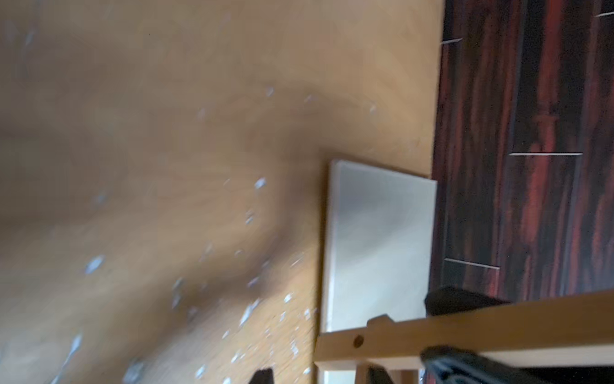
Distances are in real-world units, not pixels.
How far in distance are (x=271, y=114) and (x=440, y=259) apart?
0.623 m

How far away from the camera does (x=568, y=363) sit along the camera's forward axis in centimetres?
11.6

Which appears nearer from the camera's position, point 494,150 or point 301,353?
point 301,353

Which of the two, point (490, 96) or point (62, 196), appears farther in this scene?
point (490, 96)

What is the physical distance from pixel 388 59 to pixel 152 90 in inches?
13.54

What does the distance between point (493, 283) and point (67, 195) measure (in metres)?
0.744

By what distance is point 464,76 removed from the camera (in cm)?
66.5

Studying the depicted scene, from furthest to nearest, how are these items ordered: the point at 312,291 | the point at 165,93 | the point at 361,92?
1. the point at 361,92
2. the point at 312,291
3. the point at 165,93

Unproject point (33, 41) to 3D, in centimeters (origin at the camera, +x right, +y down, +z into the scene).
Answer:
(-9.2, -4.7, 10.9)

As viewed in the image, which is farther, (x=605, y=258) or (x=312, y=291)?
(x=605, y=258)

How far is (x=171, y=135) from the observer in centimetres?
15.3

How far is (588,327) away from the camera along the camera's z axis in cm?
11.2

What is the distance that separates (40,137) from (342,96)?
24.6 cm

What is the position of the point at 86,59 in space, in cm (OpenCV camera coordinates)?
(-8.4, -4.7, 12.2)

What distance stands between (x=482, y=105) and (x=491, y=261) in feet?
1.020

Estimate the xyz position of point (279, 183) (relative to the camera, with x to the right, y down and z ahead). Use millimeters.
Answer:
(-20, -5, 229)

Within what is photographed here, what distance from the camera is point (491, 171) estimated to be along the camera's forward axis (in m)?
0.644

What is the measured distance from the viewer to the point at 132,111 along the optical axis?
0.450 ft

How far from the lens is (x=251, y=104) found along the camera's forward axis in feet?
0.652

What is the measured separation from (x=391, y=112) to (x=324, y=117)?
19.0 cm

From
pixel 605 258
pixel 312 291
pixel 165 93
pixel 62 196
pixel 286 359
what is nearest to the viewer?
pixel 62 196

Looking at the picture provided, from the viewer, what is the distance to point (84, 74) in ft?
0.399

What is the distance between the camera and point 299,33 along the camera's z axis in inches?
9.42
